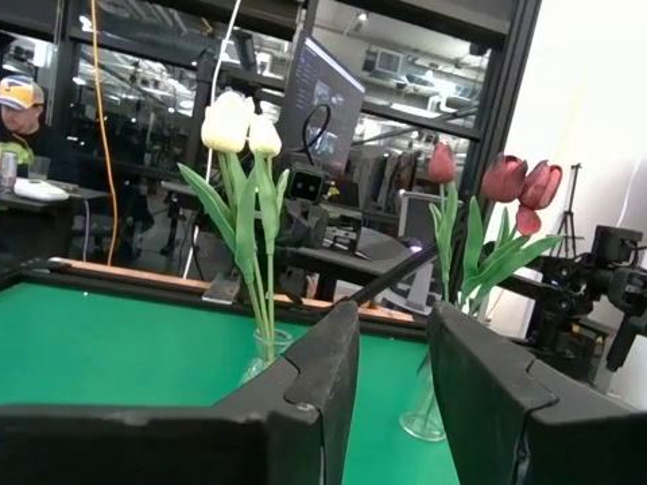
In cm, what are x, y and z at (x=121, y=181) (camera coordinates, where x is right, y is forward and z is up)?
(-153.8, 346.2, 47.0)

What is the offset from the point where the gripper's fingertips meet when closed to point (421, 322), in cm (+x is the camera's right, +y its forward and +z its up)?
(17.5, 74.0, -13.8)

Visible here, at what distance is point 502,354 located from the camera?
2.82 inches

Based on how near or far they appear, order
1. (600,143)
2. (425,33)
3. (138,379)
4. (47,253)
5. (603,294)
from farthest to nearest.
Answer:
(425,33)
(600,143)
(47,253)
(603,294)
(138,379)

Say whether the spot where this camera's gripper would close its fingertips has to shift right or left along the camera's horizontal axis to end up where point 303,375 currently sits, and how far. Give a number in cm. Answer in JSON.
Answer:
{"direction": "left", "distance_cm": 2.1}

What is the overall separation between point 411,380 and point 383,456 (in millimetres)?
198

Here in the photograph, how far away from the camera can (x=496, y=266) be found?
41.3 centimetres

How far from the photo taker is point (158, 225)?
3.529 m

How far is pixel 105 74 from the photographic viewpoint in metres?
3.392

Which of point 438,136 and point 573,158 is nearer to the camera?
point 573,158

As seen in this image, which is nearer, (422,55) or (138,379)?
(138,379)

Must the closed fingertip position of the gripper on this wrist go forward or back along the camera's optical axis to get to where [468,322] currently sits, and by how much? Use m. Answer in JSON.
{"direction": "back", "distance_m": 0.020}

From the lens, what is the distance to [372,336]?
778 mm

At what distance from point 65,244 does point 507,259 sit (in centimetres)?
230.6

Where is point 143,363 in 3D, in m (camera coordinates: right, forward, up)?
(-0.213, 0.532, -0.144)

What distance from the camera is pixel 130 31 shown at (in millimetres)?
3354

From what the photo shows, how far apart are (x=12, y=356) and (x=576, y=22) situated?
3.754 m

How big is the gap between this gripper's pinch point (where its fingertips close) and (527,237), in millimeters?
311

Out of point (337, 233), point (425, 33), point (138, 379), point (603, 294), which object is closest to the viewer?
point (138, 379)

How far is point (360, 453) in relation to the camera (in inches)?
17.02

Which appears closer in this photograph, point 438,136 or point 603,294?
point 603,294

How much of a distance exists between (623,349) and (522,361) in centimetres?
79.2

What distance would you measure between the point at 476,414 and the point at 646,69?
385.3 cm

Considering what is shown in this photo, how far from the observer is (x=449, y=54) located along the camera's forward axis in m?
3.595

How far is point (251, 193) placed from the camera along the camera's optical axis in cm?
33.5

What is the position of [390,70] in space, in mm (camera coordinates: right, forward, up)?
(567, 3663, 1450)

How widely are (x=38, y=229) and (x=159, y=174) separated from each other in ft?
4.497
